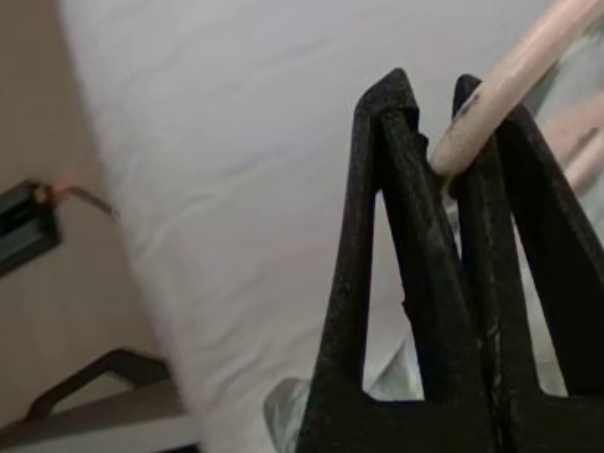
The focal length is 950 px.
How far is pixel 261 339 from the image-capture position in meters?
0.67

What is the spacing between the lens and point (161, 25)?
29.79 inches

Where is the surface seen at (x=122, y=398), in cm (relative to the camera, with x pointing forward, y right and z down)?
(111.7, -20.2, 19.3)

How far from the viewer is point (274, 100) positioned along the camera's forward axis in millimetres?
699

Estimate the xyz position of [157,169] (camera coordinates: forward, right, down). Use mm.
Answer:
(738, -110, -45)

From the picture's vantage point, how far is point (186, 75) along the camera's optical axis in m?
0.74

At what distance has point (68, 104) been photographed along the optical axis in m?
1.57

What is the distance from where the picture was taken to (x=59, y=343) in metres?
1.46

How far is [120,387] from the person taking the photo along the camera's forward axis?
113.6cm

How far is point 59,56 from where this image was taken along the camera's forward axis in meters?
1.60

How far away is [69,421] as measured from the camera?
1.13m
